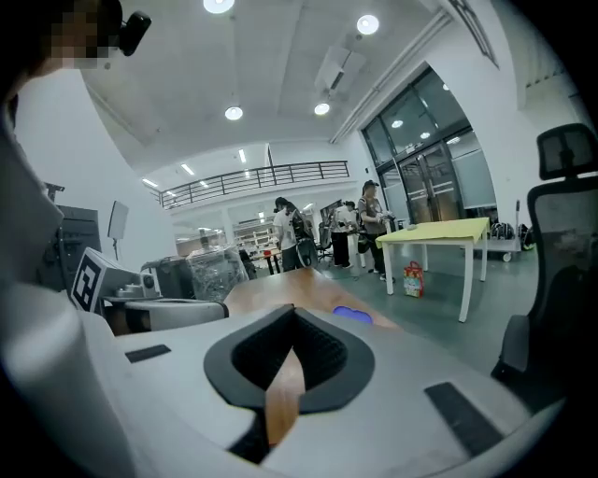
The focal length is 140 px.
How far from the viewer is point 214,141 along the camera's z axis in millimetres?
4212

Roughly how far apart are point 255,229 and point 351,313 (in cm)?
560.2

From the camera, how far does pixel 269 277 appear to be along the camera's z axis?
3.435ft

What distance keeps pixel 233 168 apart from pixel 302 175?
3.269m

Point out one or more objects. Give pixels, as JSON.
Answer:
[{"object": "blue lid", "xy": [353, 316]}]

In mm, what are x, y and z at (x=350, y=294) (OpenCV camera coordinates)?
(233, 234, 549)

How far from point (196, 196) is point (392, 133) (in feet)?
23.626

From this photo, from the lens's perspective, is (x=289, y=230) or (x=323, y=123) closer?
(x=289, y=230)

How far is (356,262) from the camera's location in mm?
3274

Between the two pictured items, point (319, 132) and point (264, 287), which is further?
point (319, 132)

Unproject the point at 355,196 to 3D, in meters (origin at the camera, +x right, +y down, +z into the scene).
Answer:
(2.585, -1.827, 5.670)

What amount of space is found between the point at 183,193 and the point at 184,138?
2130 mm

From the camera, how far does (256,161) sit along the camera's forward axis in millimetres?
6052

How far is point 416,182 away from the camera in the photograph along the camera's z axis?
3328 mm

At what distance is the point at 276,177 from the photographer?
5.120 m

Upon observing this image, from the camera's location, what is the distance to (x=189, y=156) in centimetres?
413.7

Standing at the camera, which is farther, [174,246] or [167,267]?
[174,246]

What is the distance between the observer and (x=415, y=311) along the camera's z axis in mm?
1082
